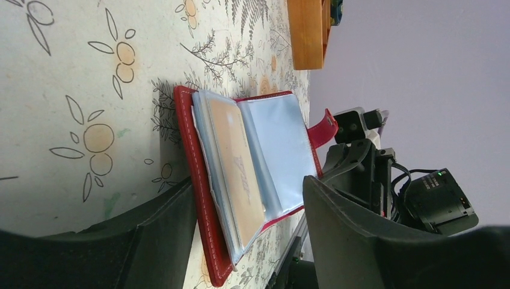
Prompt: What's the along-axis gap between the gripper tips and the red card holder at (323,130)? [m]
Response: Roughly 0.083 m

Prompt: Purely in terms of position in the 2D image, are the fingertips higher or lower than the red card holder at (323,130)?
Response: Lower

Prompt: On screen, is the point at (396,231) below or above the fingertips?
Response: Below

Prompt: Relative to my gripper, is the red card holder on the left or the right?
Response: Right

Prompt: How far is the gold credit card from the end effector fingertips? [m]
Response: Roughly 0.018 m

